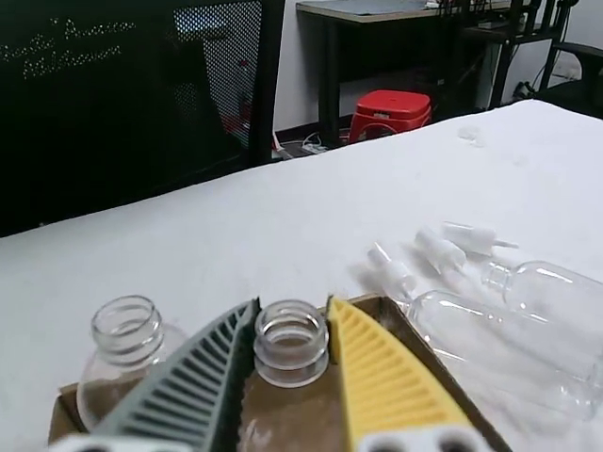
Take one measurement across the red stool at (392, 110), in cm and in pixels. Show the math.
True size ≈ 32.5 cm
Edges: (352, 119), (430, 102)
Apparent size = √((430 − 352)² + (119 − 102)²) = 80 px
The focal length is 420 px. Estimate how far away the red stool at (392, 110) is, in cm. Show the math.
Distance from the camera = focal length × true size / apparent size = 420 × 32.5 / 80 = 170.6 cm
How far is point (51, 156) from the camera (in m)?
0.481
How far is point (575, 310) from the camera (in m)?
0.308
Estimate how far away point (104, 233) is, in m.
0.414
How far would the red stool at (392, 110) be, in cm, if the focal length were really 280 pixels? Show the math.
Distance from the camera = focal length × true size / apparent size = 280 × 32.5 / 80 = 113.8 cm
